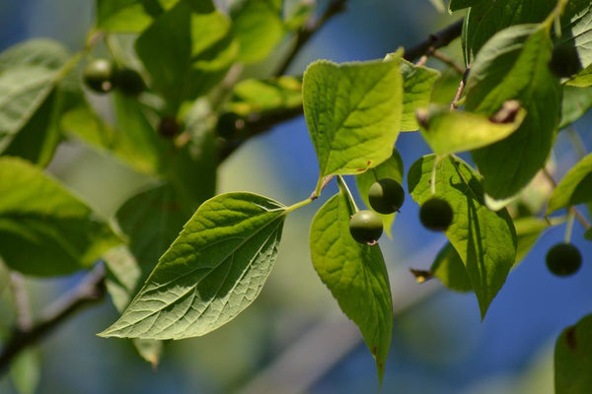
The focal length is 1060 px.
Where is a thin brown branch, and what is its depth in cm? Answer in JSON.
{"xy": [570, 208], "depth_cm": 25.1}
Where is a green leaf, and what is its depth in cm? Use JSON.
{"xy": [353, 276], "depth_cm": 21.9}
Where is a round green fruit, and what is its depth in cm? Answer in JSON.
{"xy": [563, 259], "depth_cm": 25.6}
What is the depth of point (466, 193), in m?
0.214
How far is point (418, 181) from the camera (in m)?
0.216
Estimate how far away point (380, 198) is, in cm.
21.3
